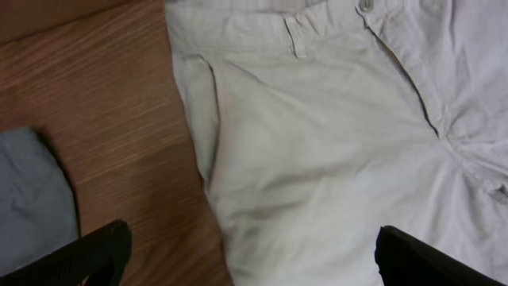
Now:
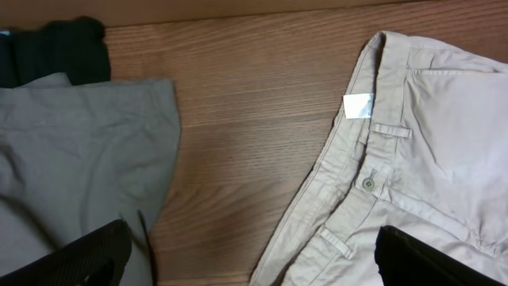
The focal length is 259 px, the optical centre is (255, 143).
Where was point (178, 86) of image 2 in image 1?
[53, 129]
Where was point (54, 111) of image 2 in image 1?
out of view
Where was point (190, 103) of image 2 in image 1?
[77, 148]
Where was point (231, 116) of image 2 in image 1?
[138, 149]
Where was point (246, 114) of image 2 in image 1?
[157, 140]
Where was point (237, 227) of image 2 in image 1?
out of view
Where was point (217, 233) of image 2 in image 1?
out of view
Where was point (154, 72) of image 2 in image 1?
[10, 120]
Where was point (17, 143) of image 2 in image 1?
out of view
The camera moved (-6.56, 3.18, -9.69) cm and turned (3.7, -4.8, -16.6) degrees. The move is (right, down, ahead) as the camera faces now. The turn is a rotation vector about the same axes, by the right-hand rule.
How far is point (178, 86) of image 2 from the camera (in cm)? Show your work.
Match in image 1: (53, 129)
Lens distortion: small
Corrected for the turn = (53, 129) rotated by (-3.7, 4.8, 16.6) degrees = (96, 95)
Parallax in x = 96 - 178 = -82 px
Pixels from centre = 96 - 255 = -159 px
Depth = (focal length * move right - pixels from centre * move ahead) / parallax = (259 * (-6.56) - (-159) * (-9.69)) / (-82) = (-1699.04 - 1540.71) / (-82) = -3239.75 / (-82) = 39.5 cm
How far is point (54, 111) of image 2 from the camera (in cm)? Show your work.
Match in image 1: out of view, so can't triangulate
Depth by eye ≈ 34.7 cm
